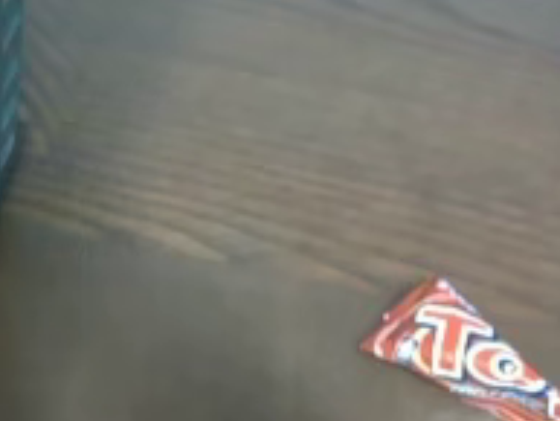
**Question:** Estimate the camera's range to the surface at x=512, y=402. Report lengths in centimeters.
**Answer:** 42.2cm

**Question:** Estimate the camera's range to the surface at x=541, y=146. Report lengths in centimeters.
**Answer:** 53.8cm

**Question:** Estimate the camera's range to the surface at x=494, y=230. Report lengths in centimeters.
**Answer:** 49.2cm

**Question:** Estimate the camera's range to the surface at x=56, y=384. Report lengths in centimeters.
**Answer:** 39.6cm

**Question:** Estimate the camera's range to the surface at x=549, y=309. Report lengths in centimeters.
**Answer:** 46.2cm

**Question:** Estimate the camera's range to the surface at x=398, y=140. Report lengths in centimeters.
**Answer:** 52.5cm

